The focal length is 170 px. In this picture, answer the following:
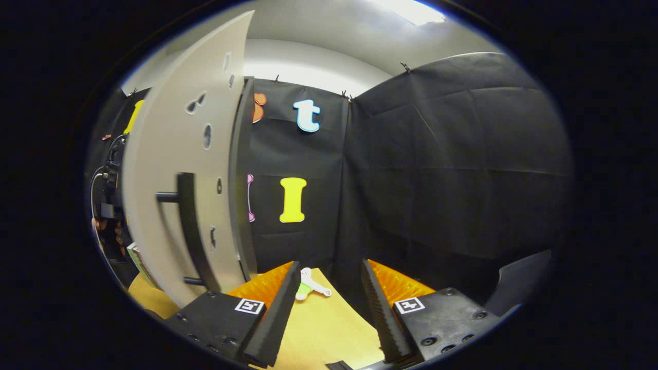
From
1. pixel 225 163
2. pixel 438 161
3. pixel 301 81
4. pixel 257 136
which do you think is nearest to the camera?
pixel 225 163

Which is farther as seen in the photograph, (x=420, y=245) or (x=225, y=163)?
(x=420, y=245)

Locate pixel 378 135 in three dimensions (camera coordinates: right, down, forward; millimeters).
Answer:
(268, -334, 841)

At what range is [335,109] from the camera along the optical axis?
1.041m

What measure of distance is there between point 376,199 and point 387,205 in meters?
0.081

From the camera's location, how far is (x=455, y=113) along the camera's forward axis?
45.4 cm

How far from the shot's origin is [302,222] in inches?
37.79

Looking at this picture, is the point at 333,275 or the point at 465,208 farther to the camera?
the point at 333,275

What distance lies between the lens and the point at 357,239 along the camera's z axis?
96.8cm

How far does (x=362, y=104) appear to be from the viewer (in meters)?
0.935

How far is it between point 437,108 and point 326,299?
1072 millimetres

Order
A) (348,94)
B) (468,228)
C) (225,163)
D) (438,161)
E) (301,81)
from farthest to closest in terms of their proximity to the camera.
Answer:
(348,94)
(301,81)
(438,161)
(468,228)
(225,163)

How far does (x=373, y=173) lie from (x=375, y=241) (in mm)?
424

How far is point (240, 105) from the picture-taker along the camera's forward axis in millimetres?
355

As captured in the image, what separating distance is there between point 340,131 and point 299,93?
0.416 metres

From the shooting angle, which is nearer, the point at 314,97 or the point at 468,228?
the point at 468,228

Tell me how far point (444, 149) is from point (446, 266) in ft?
1.816

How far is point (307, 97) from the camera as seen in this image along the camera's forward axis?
36.90 inches

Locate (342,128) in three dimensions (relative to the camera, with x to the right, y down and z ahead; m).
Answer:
(0.086, -0.477, 1.063)

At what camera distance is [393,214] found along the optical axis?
29.86 inches

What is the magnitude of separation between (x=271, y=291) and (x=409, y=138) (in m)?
0.799

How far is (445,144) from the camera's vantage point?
52.4cm

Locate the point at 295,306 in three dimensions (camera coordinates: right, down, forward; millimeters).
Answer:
(-142, 559, 514)
